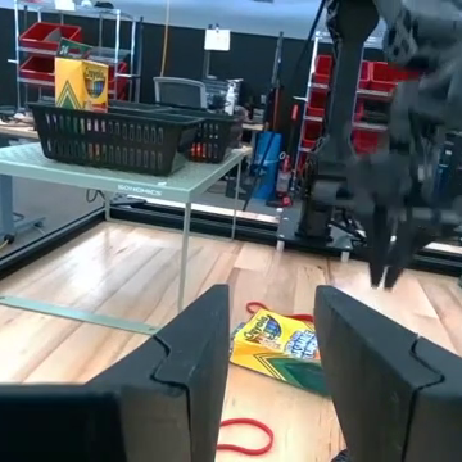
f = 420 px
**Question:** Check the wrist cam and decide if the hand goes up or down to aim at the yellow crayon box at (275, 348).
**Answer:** Down in the wrist-cam view.

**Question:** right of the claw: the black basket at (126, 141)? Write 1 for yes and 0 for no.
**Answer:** 0

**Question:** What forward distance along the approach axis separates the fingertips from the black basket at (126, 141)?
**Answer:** Roughly 11.9 in ahead of the tips.

